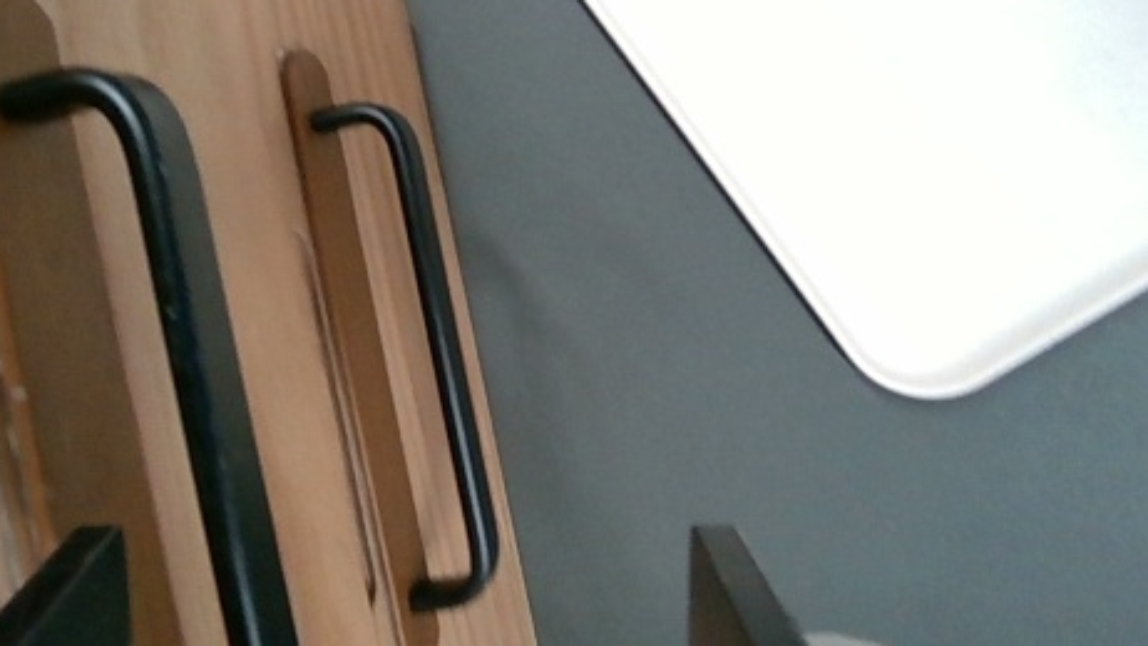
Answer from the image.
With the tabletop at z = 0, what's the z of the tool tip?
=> 28.3 cm.
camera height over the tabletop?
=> 42.4 cm.
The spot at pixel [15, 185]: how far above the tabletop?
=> 28.3 cm.
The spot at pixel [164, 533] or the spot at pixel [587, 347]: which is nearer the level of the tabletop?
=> The spot at pixel [587, 347].
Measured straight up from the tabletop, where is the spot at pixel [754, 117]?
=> 0.0 cm.
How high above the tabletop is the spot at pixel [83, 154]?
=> 26.3 cm.
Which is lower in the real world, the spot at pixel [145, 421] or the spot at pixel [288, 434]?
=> The spot at pixel [288, 434].
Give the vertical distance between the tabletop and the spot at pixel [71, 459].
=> 28.5 cm.
